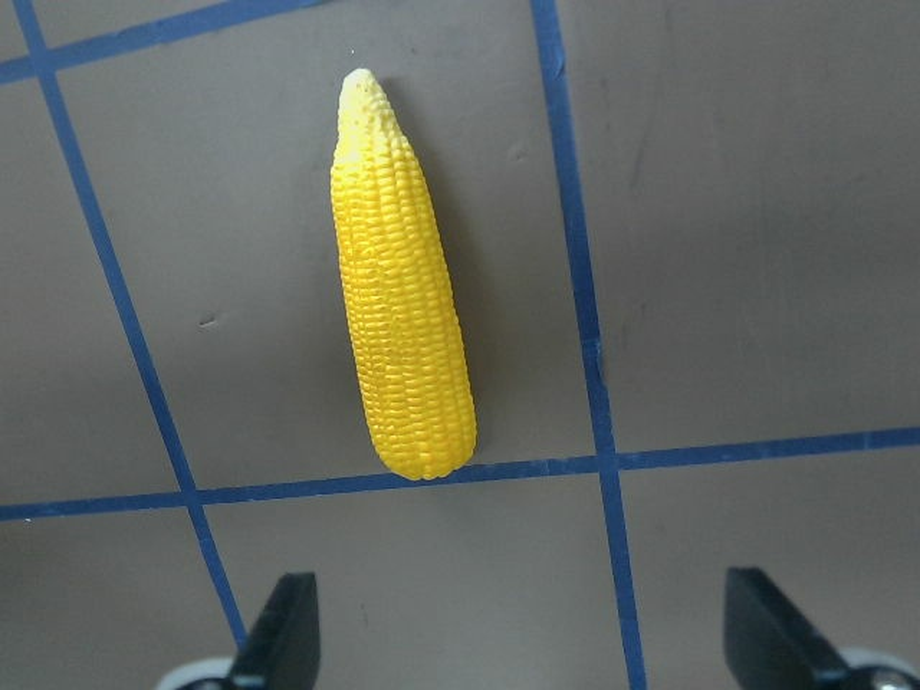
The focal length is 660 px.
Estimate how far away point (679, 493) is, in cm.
33.8
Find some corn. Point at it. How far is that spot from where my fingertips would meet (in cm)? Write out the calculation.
Where the fingertips would meet: at (515, 586), depth ≈ 16.0 cm
Corn: at (404, 327), depth ≈ 28.5 cm
Ahead = object depth - fingertip depth = 28.5 - 16.0 = 12.5 cm
Right of the fingertips ≈ -3.8 cm
Down from the fingertips ≈ -6.6 cm
Straight-line distance = √(ahead² + right² + down²) = √(12.5² + (-3.8)² + (-6.6)²) = 14.6 cm
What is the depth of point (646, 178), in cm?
29.2
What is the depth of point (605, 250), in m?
0.305
